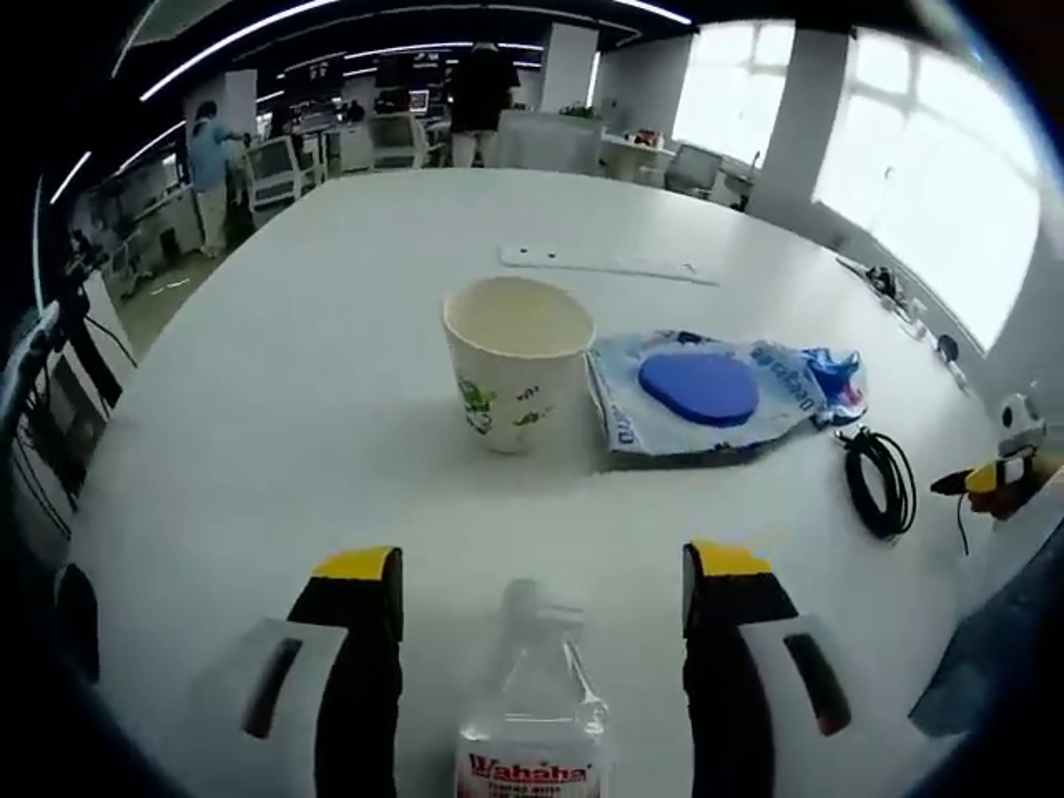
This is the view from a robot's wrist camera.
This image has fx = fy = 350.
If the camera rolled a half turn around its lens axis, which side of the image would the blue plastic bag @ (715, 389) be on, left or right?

Left.

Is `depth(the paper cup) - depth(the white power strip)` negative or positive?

Negative.

